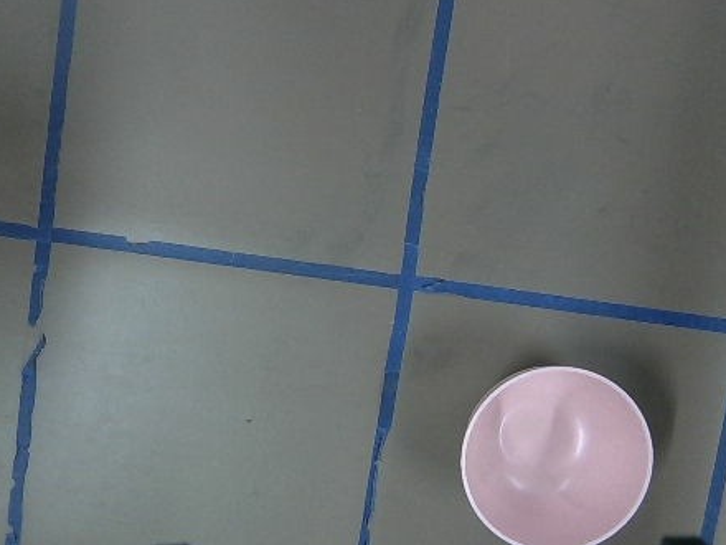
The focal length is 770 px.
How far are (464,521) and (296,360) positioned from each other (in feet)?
0.538

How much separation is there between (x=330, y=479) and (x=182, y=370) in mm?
127

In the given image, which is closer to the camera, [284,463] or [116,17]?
[116,17]

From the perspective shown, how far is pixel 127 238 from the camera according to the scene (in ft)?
1.682

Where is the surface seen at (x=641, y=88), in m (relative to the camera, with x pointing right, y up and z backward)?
(0.182, 0.121, -0.504)

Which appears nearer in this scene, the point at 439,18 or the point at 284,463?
the point at 439,18

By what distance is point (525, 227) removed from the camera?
51.4 cm

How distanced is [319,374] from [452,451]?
4.24 inches

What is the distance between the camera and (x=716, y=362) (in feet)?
1.720

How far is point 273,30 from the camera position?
499 millimetres

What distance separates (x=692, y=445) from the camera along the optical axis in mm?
531

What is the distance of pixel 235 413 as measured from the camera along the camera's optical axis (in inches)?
20.72

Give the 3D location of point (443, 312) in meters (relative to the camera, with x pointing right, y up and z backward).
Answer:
(0.054, -0.027, -0.520)

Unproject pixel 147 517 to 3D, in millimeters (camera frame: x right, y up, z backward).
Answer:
(-151, -172, -534)

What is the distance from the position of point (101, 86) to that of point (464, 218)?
0.253m

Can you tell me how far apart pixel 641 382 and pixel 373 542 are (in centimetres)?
21.7

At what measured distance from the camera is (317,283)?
0.517 meters

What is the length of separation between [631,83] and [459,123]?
11.5cm

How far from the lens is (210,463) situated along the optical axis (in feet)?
1.738

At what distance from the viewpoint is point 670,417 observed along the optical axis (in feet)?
1.735
